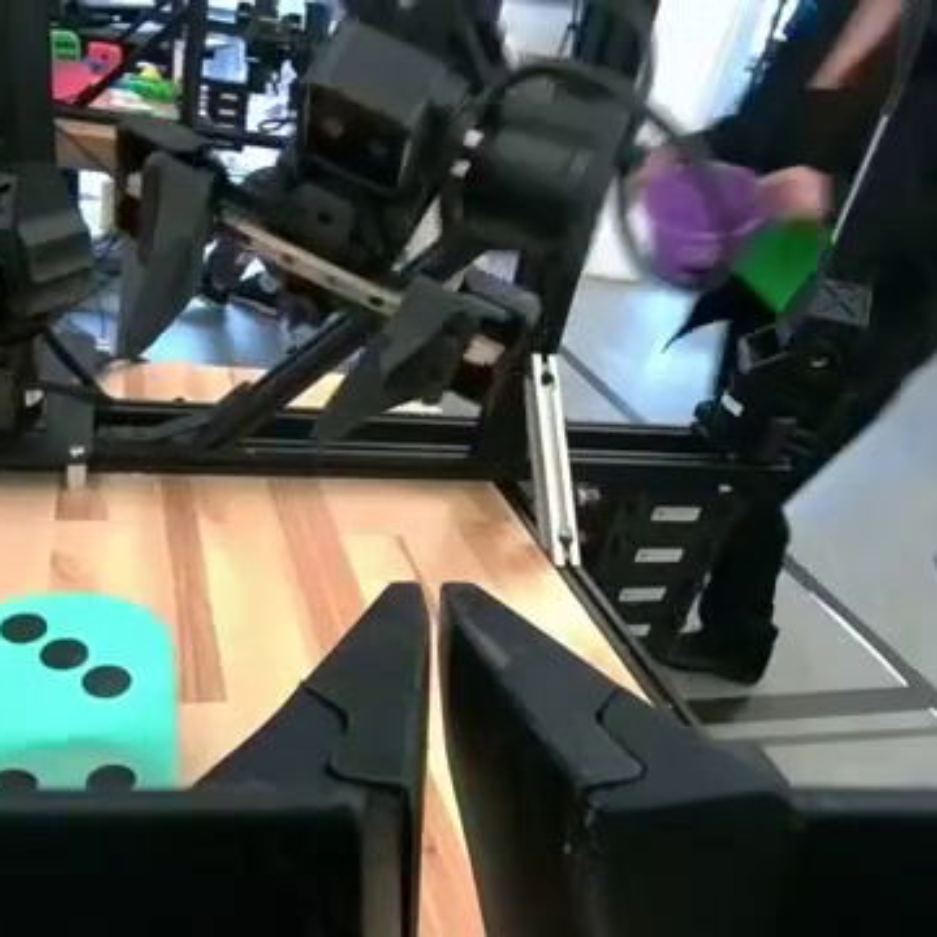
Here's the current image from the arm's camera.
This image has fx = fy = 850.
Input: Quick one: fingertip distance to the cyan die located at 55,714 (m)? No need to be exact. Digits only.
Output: 0.22
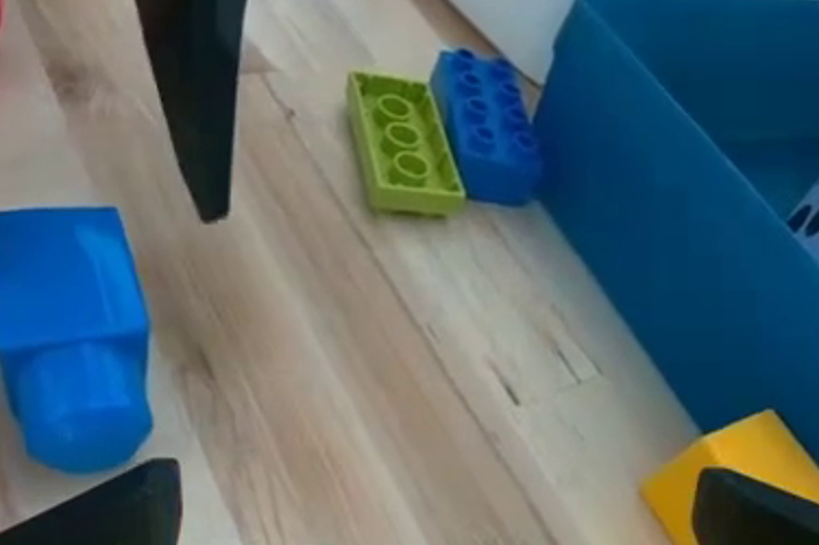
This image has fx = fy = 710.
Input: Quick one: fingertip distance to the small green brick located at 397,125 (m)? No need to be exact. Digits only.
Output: 0.19
